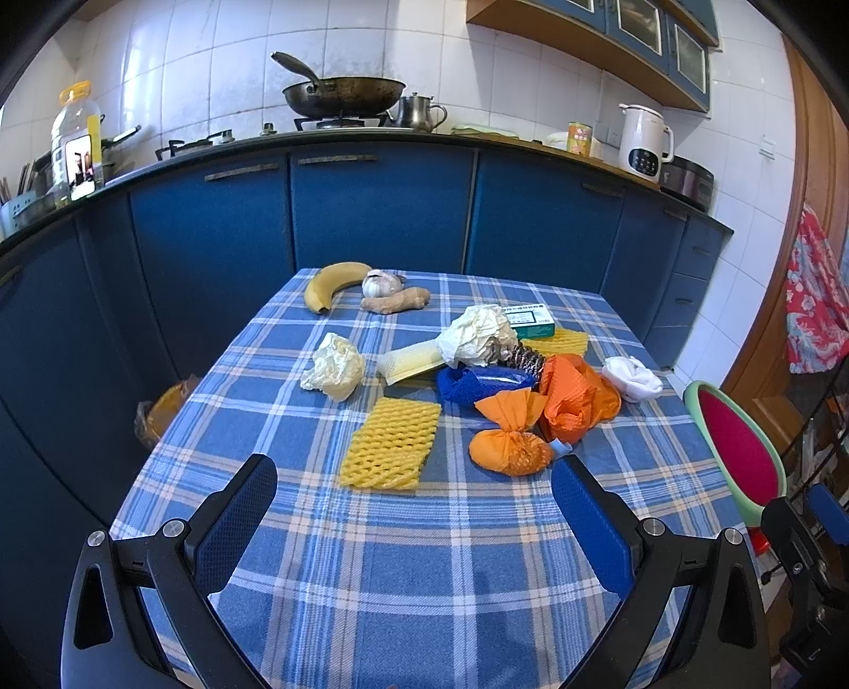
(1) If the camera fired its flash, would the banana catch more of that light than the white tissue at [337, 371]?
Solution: no
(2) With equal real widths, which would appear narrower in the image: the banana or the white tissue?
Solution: the banana
